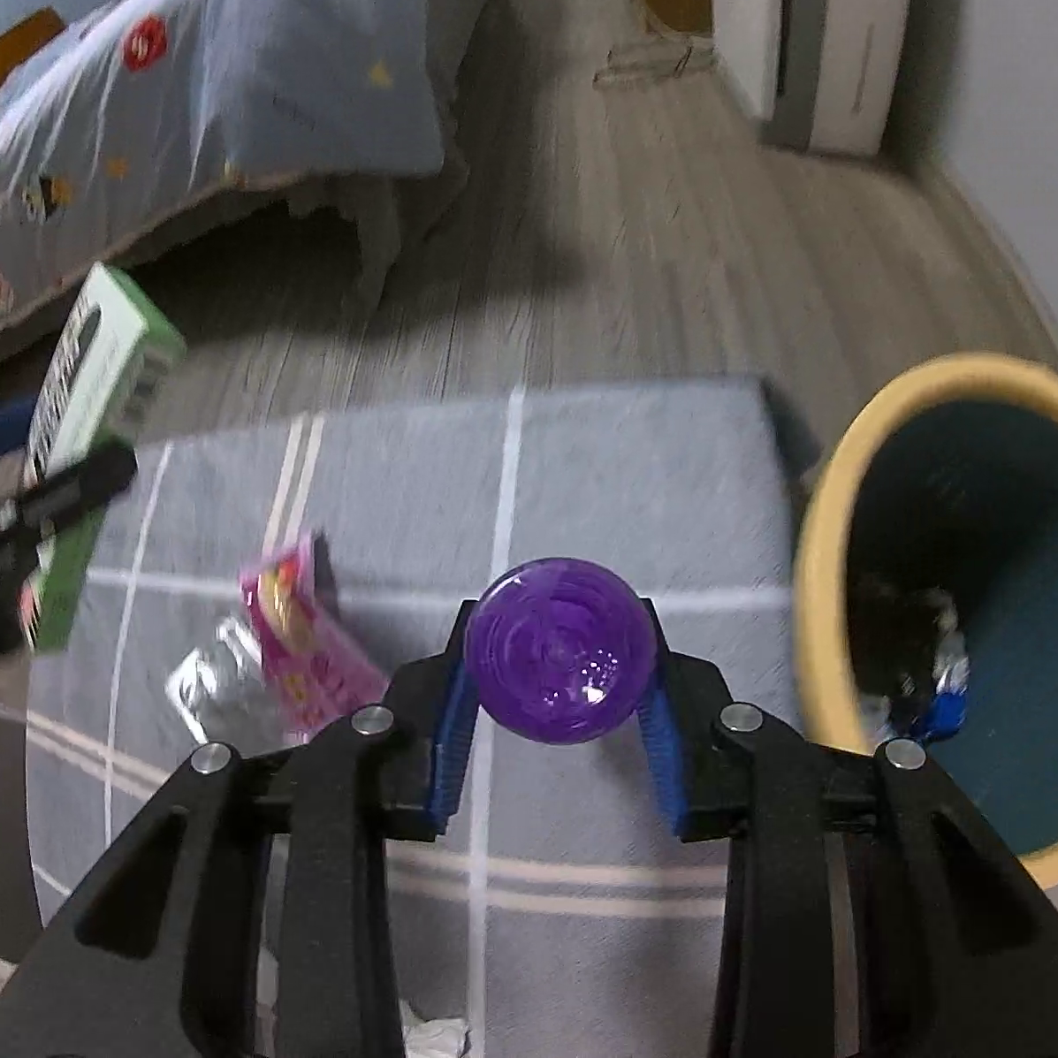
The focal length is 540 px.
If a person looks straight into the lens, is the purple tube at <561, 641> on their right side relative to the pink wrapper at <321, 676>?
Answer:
No.
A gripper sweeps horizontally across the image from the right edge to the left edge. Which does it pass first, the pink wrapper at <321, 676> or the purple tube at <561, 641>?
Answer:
The purple tube.
